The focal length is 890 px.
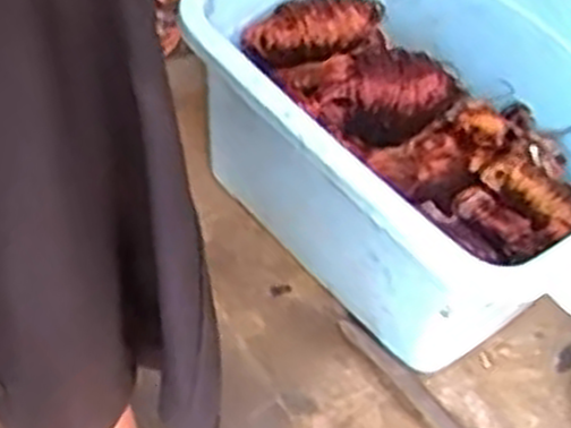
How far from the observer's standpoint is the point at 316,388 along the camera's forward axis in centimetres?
59.3

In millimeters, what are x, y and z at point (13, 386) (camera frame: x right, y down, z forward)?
(-116, 74, 365)

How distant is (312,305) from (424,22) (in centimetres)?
21.0

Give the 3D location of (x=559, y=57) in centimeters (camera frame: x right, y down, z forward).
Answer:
(16.0, -9.3, 60.5)

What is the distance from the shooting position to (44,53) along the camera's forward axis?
23.0 cm

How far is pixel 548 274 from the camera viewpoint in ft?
1.585

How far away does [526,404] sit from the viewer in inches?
23.68

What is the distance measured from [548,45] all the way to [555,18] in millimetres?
17

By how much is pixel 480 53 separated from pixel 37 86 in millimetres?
458

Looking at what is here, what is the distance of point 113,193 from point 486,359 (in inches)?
14.99

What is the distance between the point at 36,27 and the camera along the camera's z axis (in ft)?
0.735

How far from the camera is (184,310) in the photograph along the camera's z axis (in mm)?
316

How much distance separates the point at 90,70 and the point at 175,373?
13.7 cm

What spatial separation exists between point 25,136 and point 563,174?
1.476ft

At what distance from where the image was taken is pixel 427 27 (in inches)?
26.17

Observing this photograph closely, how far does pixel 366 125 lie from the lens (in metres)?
0.612

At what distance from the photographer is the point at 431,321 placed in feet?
1.746

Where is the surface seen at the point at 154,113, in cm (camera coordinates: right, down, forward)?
(-3.8, -2.9, 26.0)
